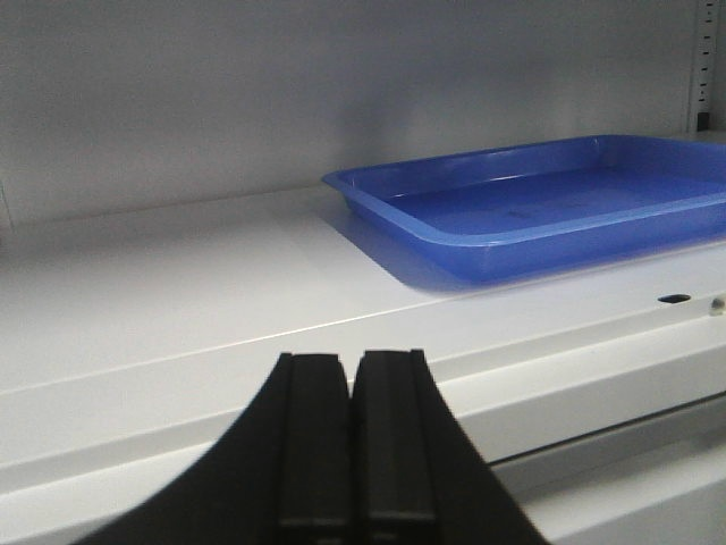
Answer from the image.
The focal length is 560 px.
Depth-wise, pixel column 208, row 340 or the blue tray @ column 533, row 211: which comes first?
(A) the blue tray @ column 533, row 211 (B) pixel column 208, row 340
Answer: B
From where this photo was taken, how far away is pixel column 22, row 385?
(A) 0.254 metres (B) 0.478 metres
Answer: A
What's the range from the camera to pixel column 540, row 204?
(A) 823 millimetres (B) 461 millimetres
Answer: B
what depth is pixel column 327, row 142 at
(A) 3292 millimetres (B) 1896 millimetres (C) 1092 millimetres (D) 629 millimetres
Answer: D
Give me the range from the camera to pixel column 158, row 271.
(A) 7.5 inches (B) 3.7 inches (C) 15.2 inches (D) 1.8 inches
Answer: C
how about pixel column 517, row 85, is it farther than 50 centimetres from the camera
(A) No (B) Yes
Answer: B
